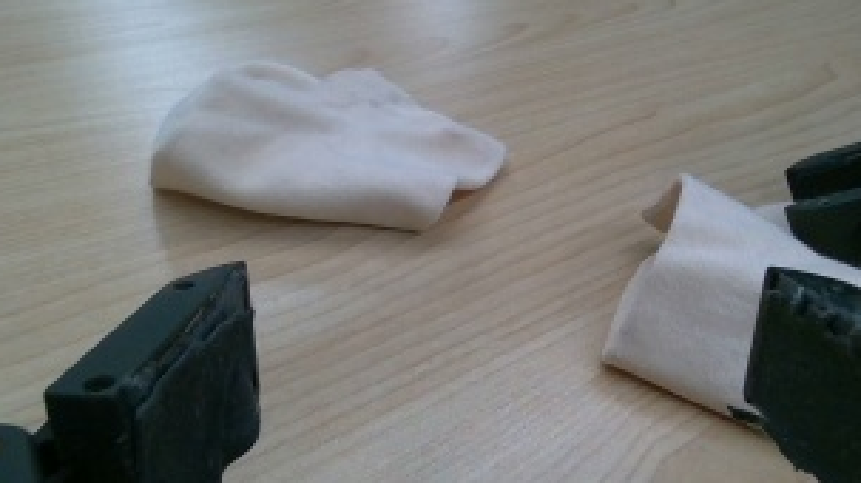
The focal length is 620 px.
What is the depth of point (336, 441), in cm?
13.8
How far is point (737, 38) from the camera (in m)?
0.341
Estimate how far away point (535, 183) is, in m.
0.218
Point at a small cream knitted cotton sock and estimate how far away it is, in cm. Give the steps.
Position in the image: (288, 143)
Edges: (164, 126), (500, 162)
Span in pixels = √((500 - 164)² + (162 - 126)²) = 338 px
Physical span ≈ 10.7 cm
Depth = focal length · physical span / span in pixels = 620 · 10.7 / 338 = 19.6 cm
